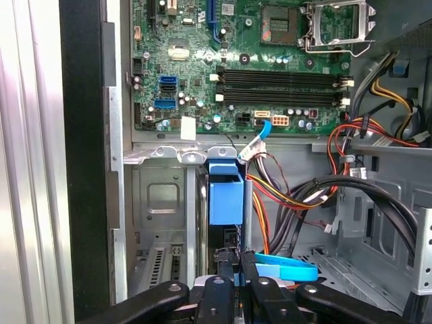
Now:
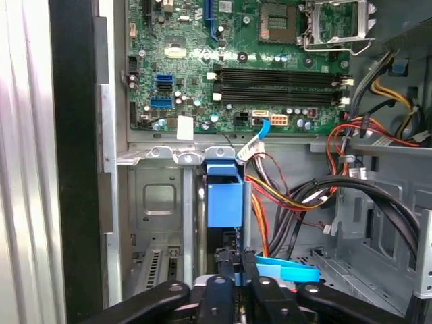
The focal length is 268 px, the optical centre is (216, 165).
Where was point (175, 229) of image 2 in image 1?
[178, 228]
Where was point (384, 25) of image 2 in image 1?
[384, 27]
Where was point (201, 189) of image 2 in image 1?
[203, 188]
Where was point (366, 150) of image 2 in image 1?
[366, 150]
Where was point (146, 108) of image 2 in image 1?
[150, 109]
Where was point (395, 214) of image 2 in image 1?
[394, 213]
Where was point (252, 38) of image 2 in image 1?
[254, 40]
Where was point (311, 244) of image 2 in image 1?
[312, 243]
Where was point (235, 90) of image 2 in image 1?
[237, 91]
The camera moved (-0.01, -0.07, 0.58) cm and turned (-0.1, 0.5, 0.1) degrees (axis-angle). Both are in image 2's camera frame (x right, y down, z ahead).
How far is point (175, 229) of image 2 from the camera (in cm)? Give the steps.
Match in image 1: (178, 228)
Lens distortion: small
Corrected for the turn = (178, 228) rotated by (0.1, -0.5, -0.1) degrees = (176, 228)
Disparity in x = 176 - 175 = 1 px, too small to triangulate
Depth ≈ 32.1 cm
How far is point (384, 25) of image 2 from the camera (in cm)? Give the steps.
Match in image 1: (384, 27)
Lens distortion: small
Corrected for the turn = (384, 27) rotated by (0.1, -0.5, -0.1) degrees = (381, 27)
Disparity in x = 381 - 384 = -3 px, too small to triangulate
Depth ≈ 26.7 cm
